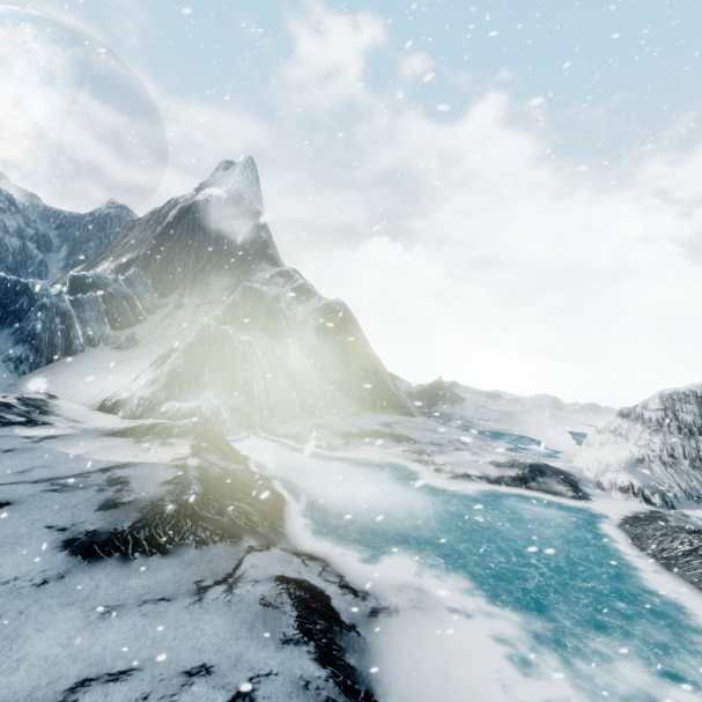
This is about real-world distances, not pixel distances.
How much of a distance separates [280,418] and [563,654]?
1937 centimetres

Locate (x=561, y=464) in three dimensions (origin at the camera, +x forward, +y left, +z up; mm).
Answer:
(19098, -10881, -5868)

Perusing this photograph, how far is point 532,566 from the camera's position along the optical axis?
8735 mm

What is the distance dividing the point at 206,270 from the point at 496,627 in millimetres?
43250

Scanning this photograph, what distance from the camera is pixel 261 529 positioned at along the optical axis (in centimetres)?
802

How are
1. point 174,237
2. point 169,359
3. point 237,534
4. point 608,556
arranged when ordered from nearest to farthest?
point 237,534
point 608,556
point 169,359
point 174,237

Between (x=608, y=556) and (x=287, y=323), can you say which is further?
(x=287, y=323)

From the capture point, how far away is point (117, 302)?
32.6m

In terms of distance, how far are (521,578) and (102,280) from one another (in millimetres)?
38294

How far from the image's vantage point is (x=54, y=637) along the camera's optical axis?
4608 mm

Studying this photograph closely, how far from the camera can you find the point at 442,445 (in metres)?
20.9

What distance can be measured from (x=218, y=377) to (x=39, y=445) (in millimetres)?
10426

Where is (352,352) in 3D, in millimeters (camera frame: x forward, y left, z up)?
(33843, -96, -116)

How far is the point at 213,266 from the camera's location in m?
43.2

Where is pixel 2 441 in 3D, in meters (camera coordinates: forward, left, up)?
(11.89, 11.19, -2.90)

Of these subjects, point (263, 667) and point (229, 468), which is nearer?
point (263, 667)

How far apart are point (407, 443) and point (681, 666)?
48.5 feet

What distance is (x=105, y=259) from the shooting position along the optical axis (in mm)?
40491

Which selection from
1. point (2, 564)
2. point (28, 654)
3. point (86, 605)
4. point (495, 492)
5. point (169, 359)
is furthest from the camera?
point (169, 359)

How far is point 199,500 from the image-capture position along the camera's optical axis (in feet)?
26.3

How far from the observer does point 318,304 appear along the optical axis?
38.7 metres

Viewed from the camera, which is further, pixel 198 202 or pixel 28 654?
pixel 198 202

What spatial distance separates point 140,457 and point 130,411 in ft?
27.3
